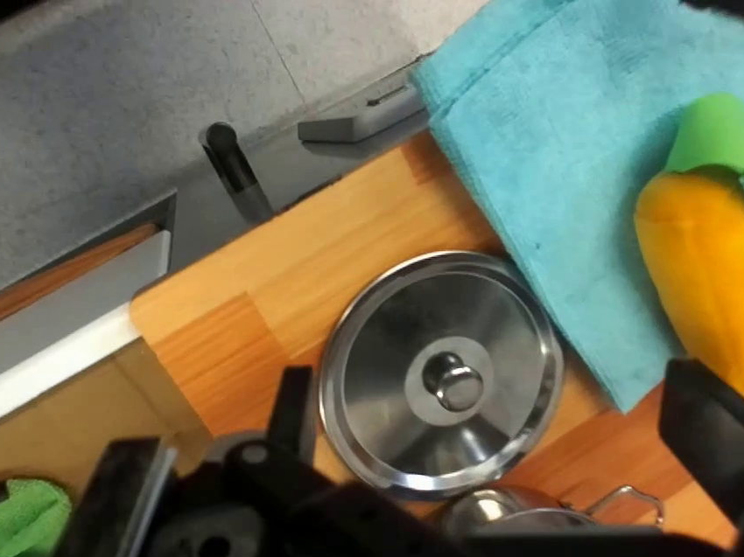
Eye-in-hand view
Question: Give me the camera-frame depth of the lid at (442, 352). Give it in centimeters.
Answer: 23.9 cm

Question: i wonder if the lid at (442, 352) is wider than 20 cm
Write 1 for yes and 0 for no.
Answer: 0

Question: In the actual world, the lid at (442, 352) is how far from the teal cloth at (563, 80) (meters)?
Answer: 0.102 m

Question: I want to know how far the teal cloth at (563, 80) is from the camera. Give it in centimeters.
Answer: 20.5 cm

